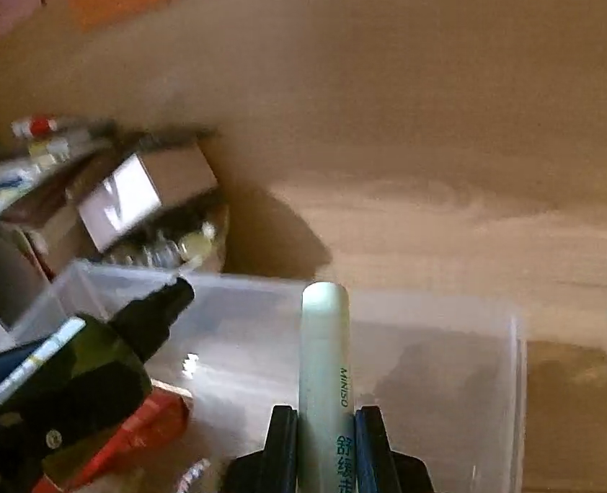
> How far is the point at <391, 248> from me, looking through this camera? [cm] Roughly is fine. Write numbers in words.
thirty-one centimetres
> How far does the point at <137, 375> lie from the point of view of this shot? [cm] Roughly is fine. Write numbers in words.
thirteen centimetres
> Which is closer: the point at <345, 484>, the point at <481, 428>?
the point at <345, 484>
> Depth estimate for the point at <569, 339>, please. [cm] Roughly is fine. Write numbers in words.
twenty-four centimetres
> how far apart the point at <62, 316> and the point at <137, 375>
[cm] Roughly is fine. Write numbers in words.
fifteen centimetres
> Depth-wise, the point at <62, 316> or the point at <438, 390>: which comes first?
the point at <438, 390>
